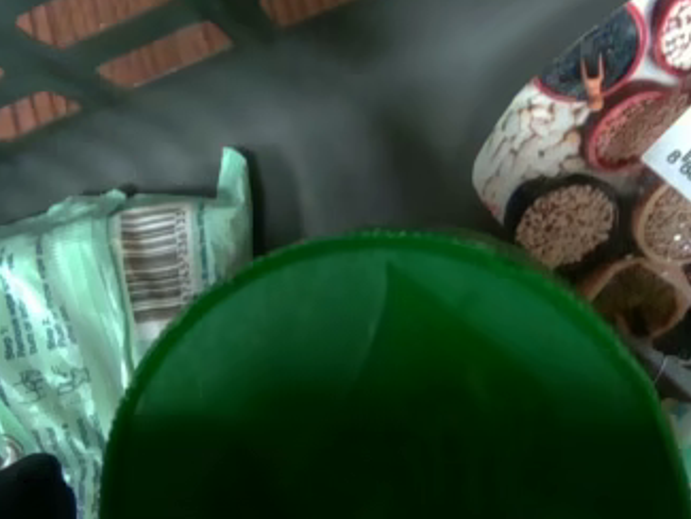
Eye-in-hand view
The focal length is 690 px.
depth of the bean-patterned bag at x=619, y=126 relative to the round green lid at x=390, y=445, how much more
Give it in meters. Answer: 0.052 metres
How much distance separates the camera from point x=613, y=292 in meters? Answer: 0.124 metres
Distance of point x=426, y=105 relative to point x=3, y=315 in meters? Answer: 0.099 metres
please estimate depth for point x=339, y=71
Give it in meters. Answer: 0.154 metres
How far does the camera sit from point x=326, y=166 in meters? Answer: 0.157 metres
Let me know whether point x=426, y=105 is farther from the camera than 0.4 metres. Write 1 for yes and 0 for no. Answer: 0
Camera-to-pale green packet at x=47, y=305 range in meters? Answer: 0.148 metres
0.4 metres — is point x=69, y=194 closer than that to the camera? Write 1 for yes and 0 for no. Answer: 1
